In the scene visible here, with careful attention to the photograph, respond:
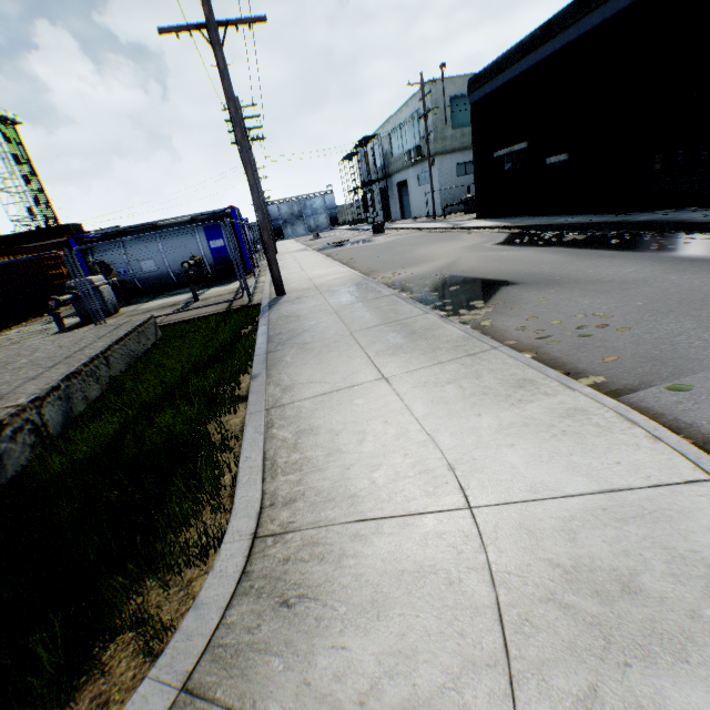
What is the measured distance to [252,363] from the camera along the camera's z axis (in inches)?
220

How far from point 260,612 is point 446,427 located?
70.2 inches

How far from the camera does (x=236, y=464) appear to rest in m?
3.10

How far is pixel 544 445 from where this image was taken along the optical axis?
2.47 meters

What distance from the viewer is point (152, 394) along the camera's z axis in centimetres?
474

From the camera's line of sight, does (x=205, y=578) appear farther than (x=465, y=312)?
No

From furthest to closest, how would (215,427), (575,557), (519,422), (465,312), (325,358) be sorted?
(465,312) → (325,358) → (215,427) → (519,422) → (575,557)

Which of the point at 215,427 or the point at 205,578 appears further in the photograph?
the point at 215,427

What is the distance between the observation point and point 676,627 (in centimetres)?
140

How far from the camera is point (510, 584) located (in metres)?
1.66

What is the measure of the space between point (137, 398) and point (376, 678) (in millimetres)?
4582

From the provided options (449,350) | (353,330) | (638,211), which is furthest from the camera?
(638,211)

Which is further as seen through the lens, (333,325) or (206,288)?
(206,288)

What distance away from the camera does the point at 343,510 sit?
7.42ft

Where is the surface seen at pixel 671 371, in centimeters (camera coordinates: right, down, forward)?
(301, 15, 338)

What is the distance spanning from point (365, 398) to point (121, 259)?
53.9 ft

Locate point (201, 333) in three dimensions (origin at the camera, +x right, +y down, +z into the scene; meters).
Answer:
(-3.27, -0.46, 7.57)

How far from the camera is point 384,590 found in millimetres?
1742

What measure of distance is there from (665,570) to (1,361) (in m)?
8.73

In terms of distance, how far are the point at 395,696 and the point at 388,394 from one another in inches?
93.8

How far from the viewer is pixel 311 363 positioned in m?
4.72

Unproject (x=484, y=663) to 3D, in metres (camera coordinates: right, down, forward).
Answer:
(0.51, 1.22, 1.40)

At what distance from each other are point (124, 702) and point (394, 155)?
143 ft
